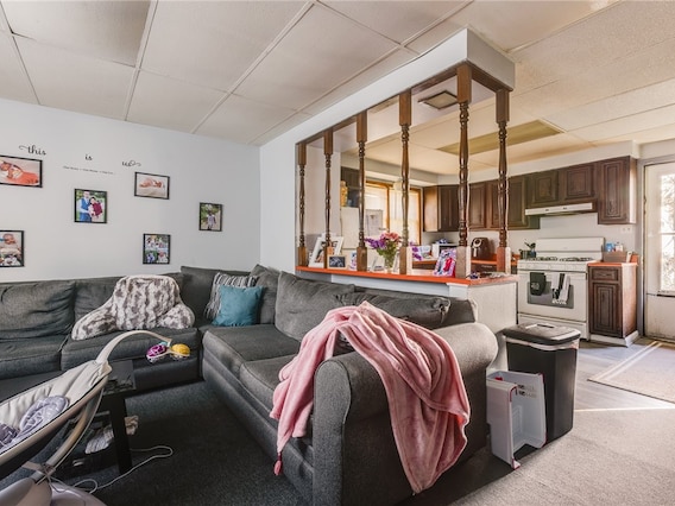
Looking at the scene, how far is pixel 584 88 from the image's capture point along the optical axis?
2.97 m

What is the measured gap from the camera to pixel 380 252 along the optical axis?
9.40 feet

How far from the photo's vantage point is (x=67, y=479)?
175cm

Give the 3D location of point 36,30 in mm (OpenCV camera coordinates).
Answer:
(-1916, -1416, 2206)

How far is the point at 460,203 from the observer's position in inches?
90.9

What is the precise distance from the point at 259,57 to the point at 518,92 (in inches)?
88.1

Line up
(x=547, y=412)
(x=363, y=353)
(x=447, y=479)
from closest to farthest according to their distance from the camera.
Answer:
(x=363, y=353), (x=447, y=479), (x=547, y=412)

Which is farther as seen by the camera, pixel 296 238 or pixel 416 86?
pixel 296 238

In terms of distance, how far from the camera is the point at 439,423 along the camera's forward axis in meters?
1.55

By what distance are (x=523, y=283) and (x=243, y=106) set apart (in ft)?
14.7

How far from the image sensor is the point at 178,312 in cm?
314

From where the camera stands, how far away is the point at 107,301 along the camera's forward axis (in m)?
3.13

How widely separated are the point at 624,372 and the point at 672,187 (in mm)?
2891

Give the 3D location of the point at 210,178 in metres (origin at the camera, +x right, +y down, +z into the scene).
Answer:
(-1.56, -0.91, 4.24)

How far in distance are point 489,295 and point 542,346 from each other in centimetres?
43

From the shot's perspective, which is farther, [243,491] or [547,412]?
[547,412]

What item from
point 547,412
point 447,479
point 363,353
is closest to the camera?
point 363,353

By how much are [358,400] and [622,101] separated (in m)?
3.86

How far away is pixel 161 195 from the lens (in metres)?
3.91

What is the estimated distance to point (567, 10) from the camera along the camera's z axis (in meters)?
1.96

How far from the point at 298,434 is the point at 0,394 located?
160 cm

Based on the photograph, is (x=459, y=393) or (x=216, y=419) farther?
(x=216, y=419)

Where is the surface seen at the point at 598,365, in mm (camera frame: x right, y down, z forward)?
(2671, 1151, 3492)
